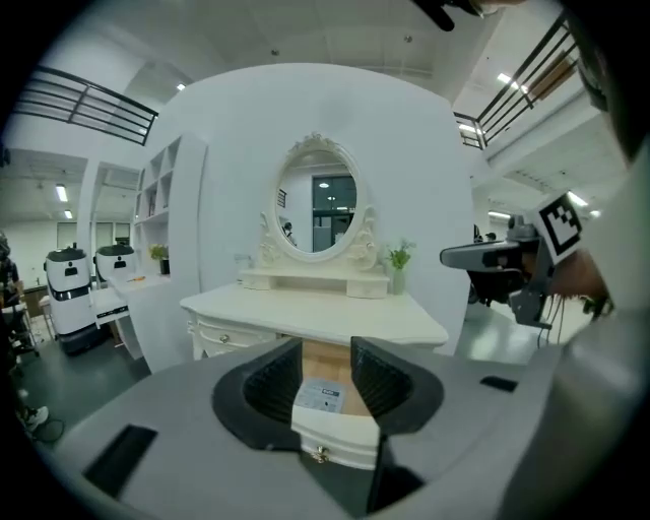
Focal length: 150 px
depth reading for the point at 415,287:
74 centimeters
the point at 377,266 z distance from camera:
73 centimeters
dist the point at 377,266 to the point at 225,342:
73 centimeters
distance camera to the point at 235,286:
79 centimeters
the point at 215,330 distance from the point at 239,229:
68 centimeters
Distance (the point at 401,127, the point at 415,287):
93 centimeters
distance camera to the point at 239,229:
92 centimeters
